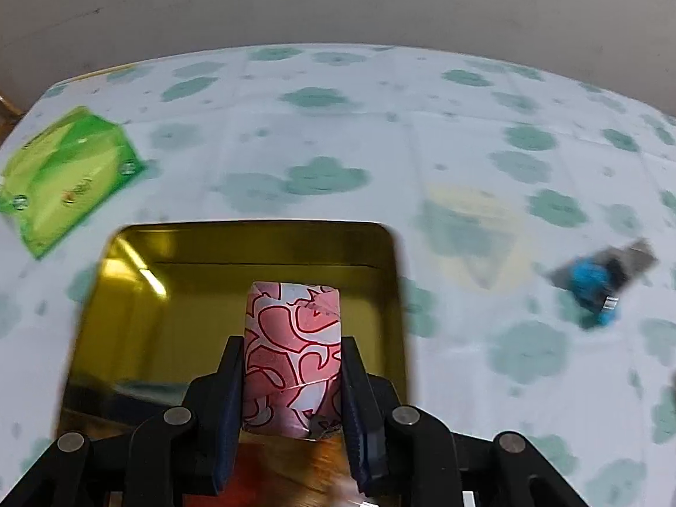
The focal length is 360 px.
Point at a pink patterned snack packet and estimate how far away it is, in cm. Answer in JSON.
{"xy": [292, 321], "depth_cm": 11.2}
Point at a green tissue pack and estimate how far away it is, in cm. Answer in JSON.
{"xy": [81, 159], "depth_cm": 26.1}
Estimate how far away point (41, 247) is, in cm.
26.0
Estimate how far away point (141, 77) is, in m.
0.429
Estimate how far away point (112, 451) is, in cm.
6.9
